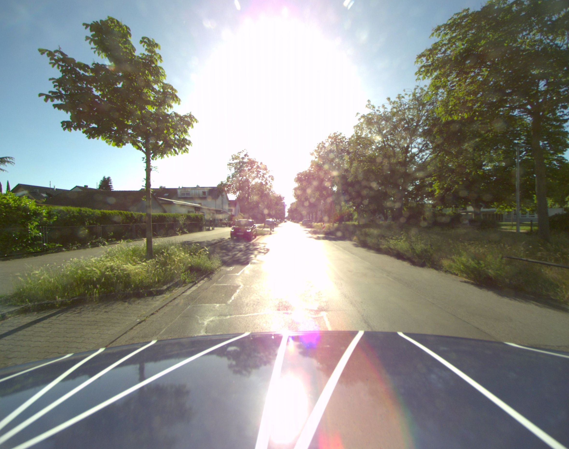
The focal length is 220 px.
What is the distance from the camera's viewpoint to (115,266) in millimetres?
5659

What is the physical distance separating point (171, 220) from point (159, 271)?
14.4 metres

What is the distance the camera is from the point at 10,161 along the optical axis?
3263 cm

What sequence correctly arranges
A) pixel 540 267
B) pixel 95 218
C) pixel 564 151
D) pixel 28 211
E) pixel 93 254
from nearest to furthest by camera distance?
pixel 540 267 < pixel 28 211 < pixel 93 254 < pixel 95 218 < pixel 564 151

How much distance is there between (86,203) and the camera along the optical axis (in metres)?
21.2

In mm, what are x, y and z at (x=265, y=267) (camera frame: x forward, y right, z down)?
(7919, -685, 1513)

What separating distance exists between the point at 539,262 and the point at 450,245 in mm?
2837

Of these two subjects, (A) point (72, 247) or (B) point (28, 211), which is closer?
(B) point (28, 211)

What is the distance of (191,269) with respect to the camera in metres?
6.36

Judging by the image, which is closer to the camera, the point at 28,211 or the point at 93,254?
the point at 28,211

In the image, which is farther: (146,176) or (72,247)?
(72,247)

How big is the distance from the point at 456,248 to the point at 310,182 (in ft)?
82.6

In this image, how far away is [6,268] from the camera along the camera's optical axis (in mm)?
6956

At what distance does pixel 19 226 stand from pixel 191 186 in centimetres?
5316

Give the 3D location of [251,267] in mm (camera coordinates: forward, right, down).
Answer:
(7969, -1173, 1537)

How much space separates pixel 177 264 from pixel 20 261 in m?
6.50

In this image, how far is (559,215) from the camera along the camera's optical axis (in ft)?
43.7

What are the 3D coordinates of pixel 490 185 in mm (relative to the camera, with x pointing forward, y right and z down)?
(17742, 16836, -3227)

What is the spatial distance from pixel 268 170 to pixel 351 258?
49.9 feet

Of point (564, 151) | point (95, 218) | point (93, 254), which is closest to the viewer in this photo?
point (93, 254)

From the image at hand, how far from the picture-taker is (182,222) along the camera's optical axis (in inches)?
799

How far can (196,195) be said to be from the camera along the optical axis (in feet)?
176

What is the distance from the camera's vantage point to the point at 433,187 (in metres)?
22.1
